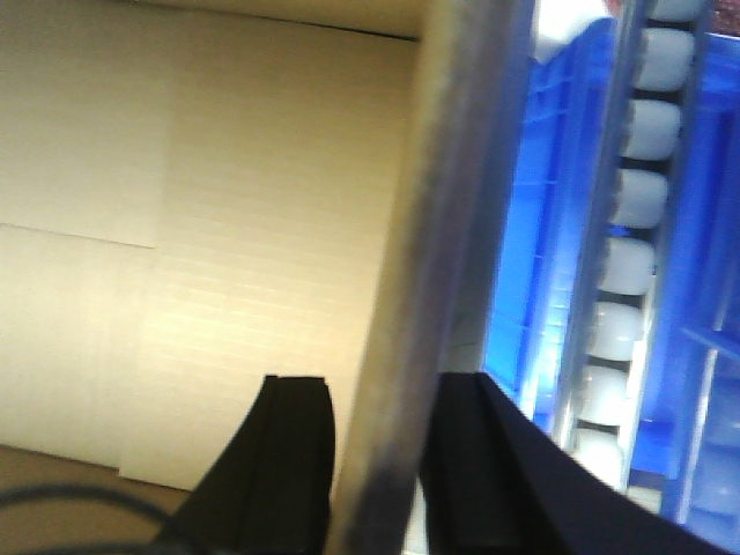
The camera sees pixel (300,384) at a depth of 10.8 centimeters.
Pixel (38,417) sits 33.6 centimeters from the camera.
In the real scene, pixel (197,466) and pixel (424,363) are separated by 28.2 centimeters, point to point.
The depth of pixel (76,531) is 25.0 centimeters.
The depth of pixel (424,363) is 8.2 centimeters.
